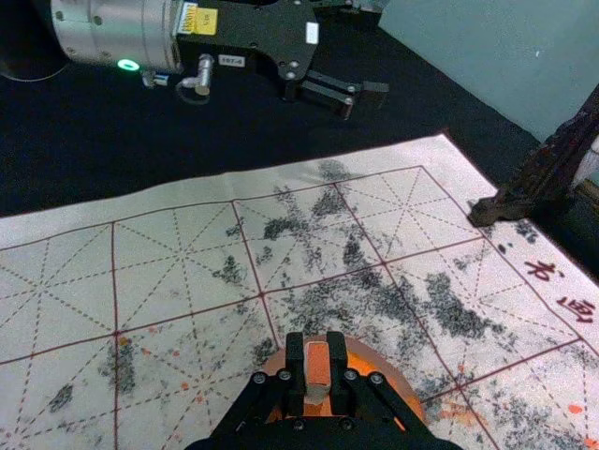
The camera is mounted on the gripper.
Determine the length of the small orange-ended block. 2.5 centimetres
